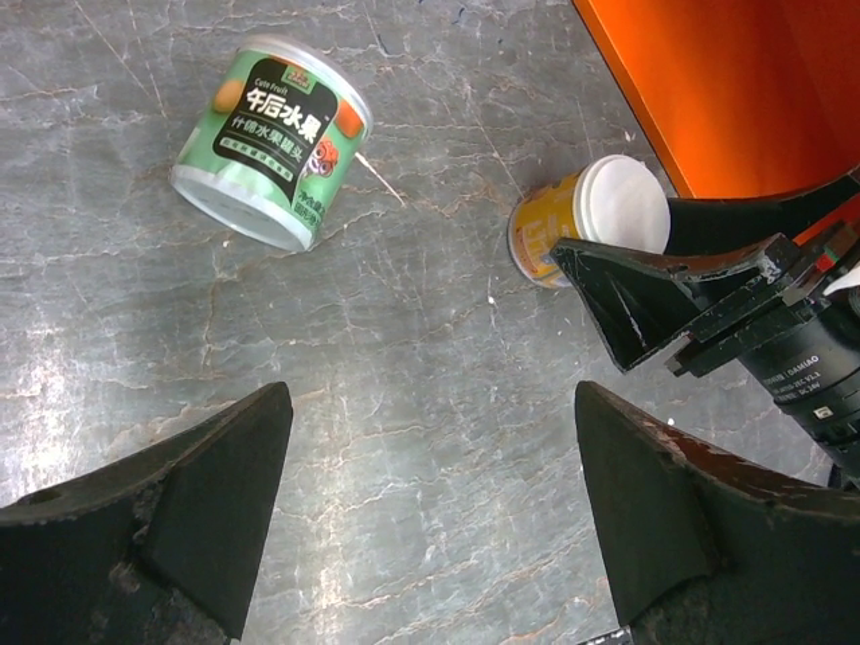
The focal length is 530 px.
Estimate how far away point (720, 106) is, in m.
0.434
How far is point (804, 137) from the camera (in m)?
0.498
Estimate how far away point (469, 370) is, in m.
0.325
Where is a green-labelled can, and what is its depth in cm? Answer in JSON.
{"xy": [272, 141], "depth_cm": 20.5}
